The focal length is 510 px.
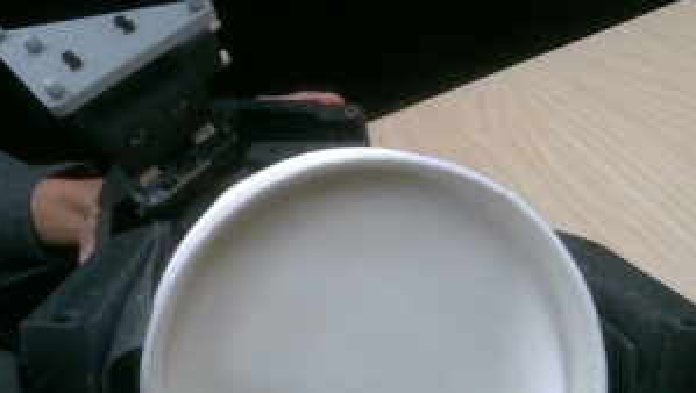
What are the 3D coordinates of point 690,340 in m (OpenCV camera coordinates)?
(0.044, 0.019, 0.068)

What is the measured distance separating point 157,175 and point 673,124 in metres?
0.34

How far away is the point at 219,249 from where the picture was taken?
0.235ft

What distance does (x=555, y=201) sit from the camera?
0.34 metres

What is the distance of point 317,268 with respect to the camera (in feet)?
0.25

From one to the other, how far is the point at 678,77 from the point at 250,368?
0.43 m

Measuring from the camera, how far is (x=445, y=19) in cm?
100.7

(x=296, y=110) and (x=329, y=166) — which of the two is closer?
(x=329, y=166)

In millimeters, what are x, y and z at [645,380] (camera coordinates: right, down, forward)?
(40, 25, 71)

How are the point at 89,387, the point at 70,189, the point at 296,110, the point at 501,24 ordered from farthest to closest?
the point at 501,24
the point at 70,189
the point at 296,110
the point at 89,387

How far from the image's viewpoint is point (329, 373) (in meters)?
0.08

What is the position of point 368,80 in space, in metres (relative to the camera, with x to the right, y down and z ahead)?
(0.039, -0.234, 1.042)

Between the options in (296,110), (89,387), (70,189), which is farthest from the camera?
(70,189)

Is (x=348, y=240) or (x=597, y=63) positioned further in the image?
(x=597, y=63)

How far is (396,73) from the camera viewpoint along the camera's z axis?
1044 mm

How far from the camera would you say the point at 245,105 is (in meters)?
0.21

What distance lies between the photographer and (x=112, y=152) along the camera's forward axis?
179 millimetres

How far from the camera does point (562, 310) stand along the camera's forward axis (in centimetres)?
7.7

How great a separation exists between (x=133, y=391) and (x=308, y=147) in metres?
0.14

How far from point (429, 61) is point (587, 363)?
1.02m

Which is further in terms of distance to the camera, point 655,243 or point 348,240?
point 655,243

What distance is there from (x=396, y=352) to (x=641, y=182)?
0.32m
